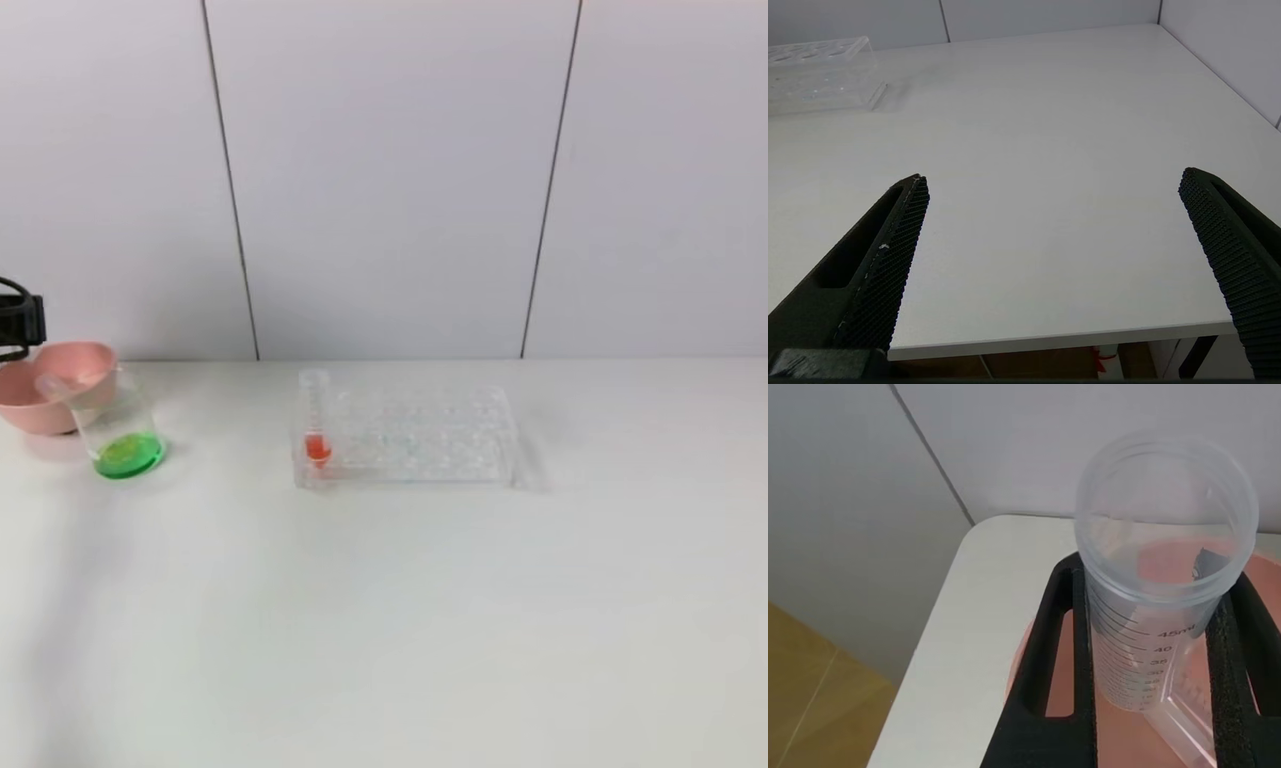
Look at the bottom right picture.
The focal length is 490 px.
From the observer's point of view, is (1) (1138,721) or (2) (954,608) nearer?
(1) (1138,721)

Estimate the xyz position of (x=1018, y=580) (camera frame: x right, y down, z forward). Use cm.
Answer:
(-0.2, 0.3, 33.4)

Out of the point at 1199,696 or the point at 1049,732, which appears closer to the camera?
the point at 1049,732

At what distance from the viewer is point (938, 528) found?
1.349ft

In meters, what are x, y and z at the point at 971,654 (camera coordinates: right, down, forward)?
(-0.032, 0.050, 0.315)

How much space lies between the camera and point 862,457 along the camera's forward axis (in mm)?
352

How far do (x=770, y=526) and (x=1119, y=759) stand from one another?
0.407 m

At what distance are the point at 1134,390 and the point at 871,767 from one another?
25.6 cm

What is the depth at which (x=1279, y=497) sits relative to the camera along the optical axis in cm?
27.0

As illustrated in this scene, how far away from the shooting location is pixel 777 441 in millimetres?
362

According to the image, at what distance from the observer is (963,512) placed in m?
0.380

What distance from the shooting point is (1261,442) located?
0.789 ft

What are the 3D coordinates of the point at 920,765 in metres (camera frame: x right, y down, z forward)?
(-0.058, 0.109, 0.287)

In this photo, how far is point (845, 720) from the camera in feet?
3.852

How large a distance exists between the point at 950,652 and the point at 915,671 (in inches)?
0.97

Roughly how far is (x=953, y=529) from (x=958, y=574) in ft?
0.224

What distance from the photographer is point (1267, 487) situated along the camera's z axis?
0.265 m

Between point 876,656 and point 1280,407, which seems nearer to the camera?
point 1280,407

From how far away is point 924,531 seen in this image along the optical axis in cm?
42.3

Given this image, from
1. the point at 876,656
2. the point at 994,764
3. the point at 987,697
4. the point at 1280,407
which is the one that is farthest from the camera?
the point at 876,656

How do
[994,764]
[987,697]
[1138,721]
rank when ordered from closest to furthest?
[994,764], [1138,721], [987,697]

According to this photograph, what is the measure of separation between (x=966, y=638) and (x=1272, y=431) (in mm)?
218
